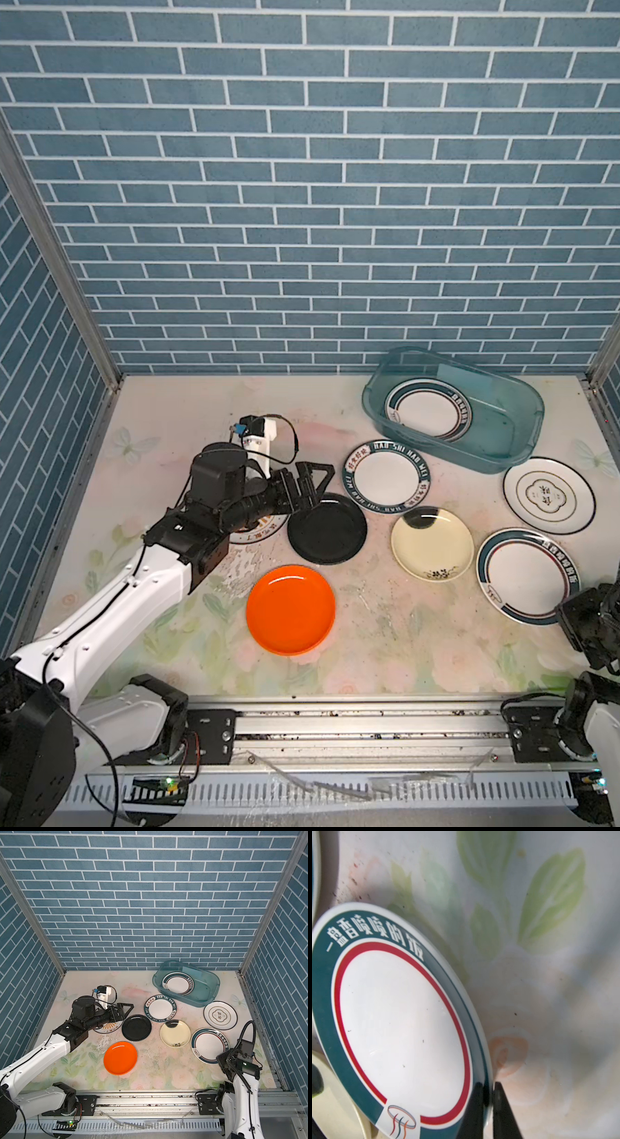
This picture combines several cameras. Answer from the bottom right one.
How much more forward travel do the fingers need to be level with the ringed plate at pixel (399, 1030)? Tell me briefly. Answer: About 5.0 centimetres.
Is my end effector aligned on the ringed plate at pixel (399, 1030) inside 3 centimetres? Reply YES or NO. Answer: NO
